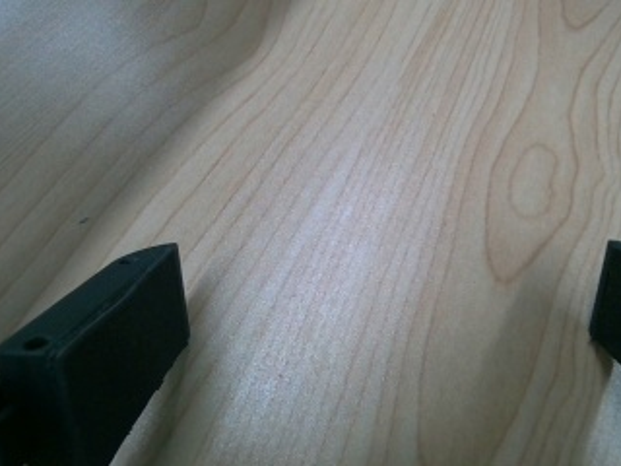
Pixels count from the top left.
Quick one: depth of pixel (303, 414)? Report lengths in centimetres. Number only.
11.8
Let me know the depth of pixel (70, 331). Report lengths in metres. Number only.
0.064
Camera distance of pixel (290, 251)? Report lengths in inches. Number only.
5.5
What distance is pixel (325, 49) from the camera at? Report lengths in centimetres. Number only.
17.8
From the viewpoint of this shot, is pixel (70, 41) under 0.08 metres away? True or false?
False
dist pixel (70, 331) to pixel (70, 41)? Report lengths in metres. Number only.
0.172
